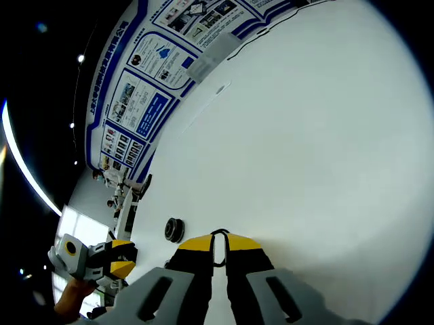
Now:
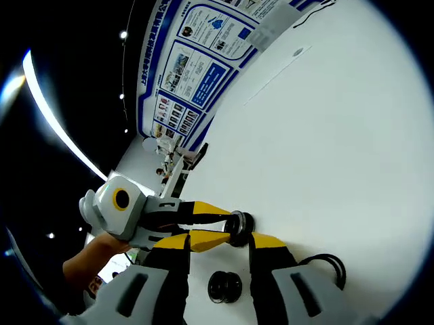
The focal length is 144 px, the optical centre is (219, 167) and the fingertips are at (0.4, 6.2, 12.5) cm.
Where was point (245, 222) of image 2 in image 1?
[177, 223]
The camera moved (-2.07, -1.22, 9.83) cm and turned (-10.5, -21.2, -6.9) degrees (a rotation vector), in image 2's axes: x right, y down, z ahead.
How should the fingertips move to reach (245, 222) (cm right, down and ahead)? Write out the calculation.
Same point in image 1: (177, 223)
Lens distortion: too large to triangulate
Depth by eye ≈ 14.7 cm
Right of the camera ≈ 2.8 cm
Down from the camera ≈ 6.0 cm
Offset = (right, down, depth) - fingertips = (2.8, 6.0, 14.7) - (0.4, 6.2, 12.5) = (2.4, -0.2, 2.2) cm
Between the fingers? no
